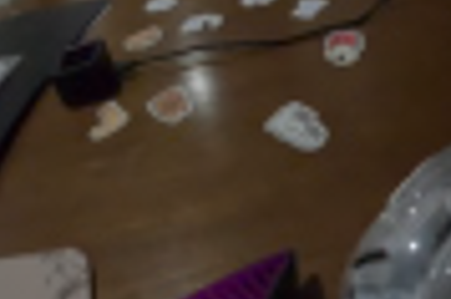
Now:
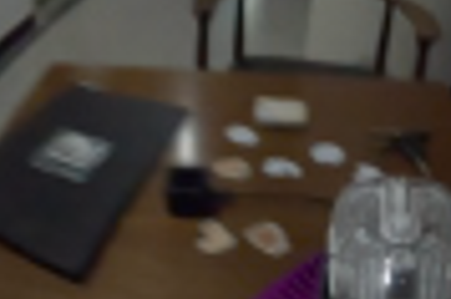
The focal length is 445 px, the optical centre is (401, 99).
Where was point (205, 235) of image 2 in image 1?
[100, 121]
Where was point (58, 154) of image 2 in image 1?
out of view
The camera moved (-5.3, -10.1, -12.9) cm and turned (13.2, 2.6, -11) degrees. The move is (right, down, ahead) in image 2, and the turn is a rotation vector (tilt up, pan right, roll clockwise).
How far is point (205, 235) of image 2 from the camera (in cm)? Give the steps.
In image 1: (100, 121)
Lens distortion: too large to triangulate
Depth by eye: about 39.1 cm
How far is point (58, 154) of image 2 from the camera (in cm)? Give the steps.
In image 1: out of view, so can't triangulate
Depth by eye: about 40.1 cm
